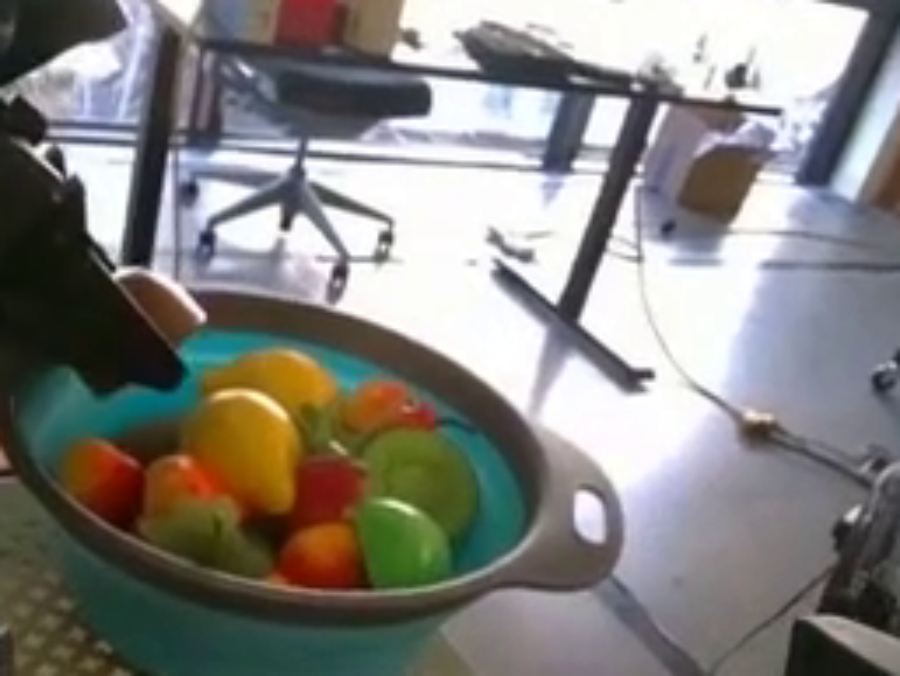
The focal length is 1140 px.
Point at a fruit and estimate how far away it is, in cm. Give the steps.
Pixel: (421, 471)
Opposite edges: (373, 441), (477, 505)
Apparent size = √((477 − 373)² + (505 − 441)²) = 122 px
Real size ≈ 4.7 cm
Distance = focal length × real size ÷ apparent size = 1140 × 4.7 ÷ 122 = 43.9 cm
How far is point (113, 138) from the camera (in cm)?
358.1
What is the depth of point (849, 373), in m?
3.462
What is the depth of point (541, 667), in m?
2.036
